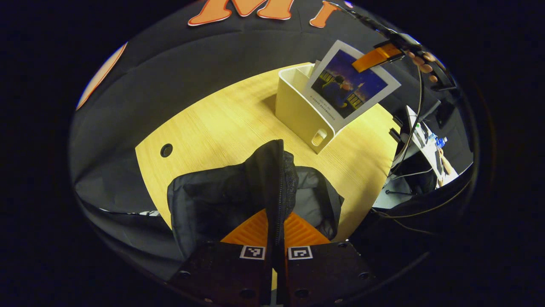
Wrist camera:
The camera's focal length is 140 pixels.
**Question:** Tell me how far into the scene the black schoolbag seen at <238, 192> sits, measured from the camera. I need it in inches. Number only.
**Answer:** 12.6

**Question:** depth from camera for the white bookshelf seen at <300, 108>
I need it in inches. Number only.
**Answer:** 14.0

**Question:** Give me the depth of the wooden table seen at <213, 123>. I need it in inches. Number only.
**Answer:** 18.1

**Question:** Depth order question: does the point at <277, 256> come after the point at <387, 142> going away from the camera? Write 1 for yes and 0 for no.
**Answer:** 0

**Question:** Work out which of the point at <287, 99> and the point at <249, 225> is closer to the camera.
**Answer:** point at <249, 225>

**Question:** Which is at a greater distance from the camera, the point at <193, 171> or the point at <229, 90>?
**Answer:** point at <229, 90>

